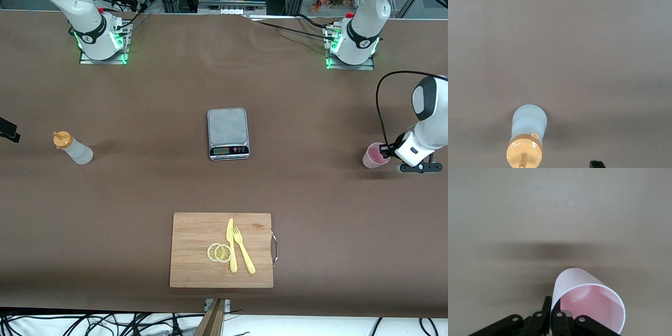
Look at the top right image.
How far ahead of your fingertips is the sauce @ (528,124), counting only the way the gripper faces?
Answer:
10in.
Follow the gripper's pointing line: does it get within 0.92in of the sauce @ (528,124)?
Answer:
No.
